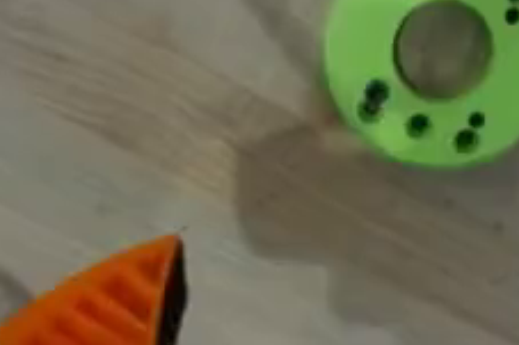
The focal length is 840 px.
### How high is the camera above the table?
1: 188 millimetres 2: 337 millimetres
2

